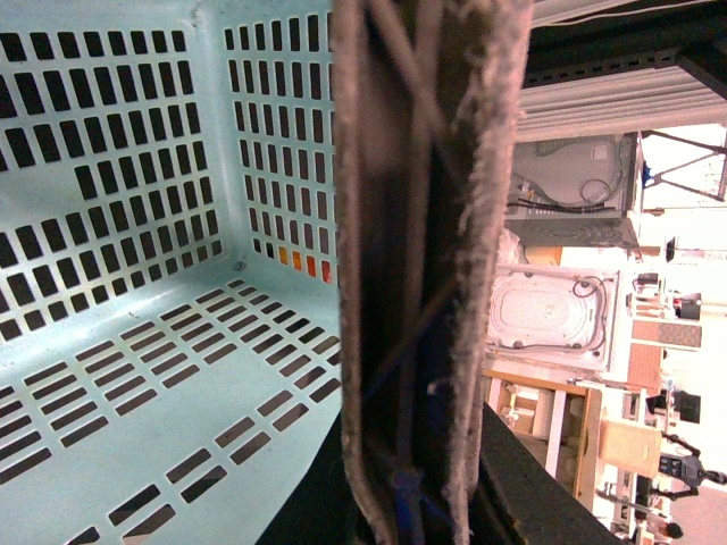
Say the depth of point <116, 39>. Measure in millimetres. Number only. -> 260
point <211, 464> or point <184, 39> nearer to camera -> point <211, 464>
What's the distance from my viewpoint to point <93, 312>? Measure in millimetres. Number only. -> 305
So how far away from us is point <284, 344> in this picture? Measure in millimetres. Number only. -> 305
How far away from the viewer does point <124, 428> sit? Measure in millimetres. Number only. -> 247
